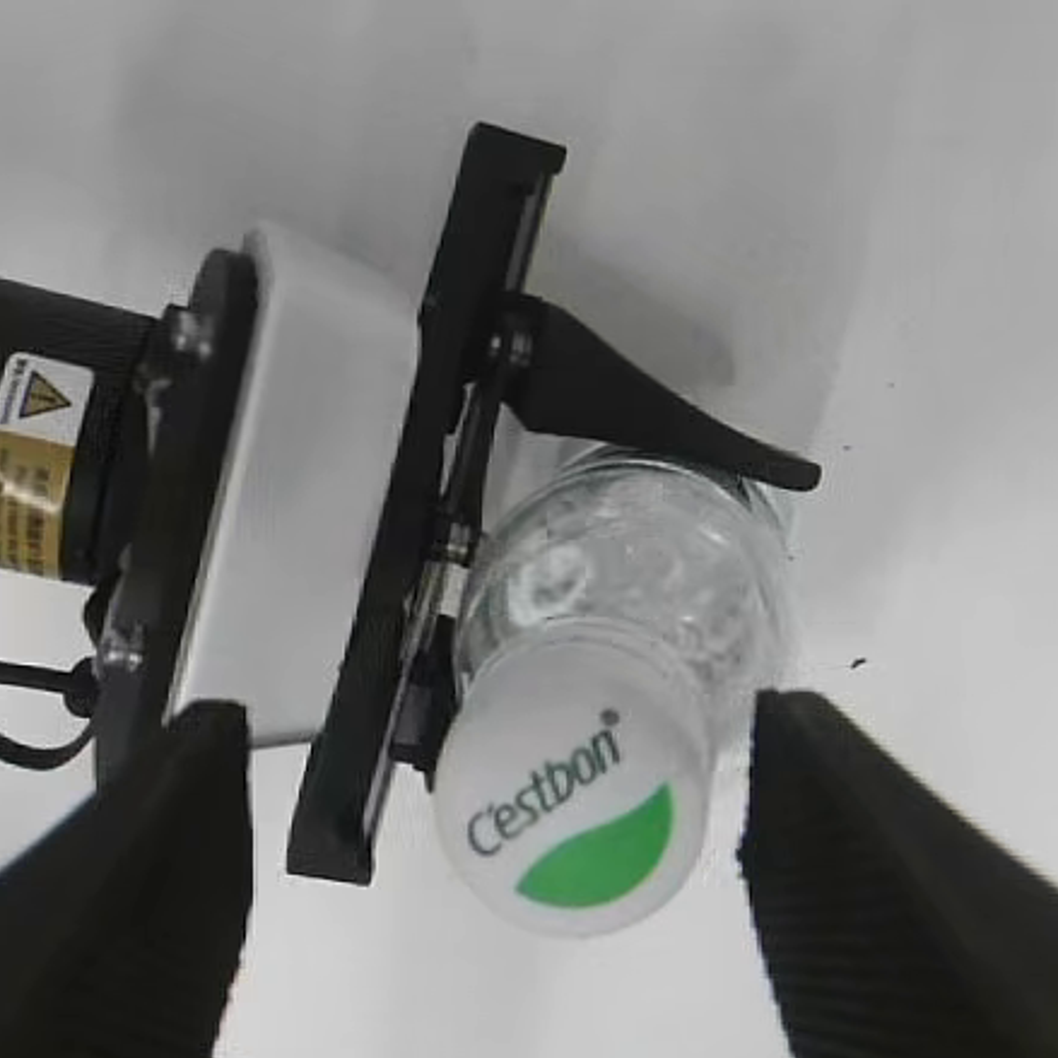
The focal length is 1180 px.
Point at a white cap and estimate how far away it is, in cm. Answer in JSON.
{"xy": [574, 760], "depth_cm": 12.9}
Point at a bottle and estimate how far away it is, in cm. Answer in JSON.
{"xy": [618, 632], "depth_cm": 14.0}
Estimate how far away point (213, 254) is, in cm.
15.8
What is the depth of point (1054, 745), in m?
0.32
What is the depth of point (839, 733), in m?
0.11
